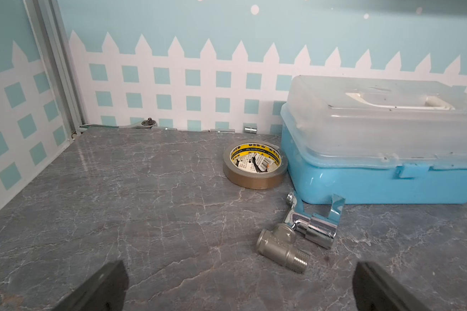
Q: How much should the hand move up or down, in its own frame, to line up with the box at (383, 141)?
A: 3.5cm down
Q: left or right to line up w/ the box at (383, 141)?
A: right
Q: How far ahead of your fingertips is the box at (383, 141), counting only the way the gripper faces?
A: about 18.3cm
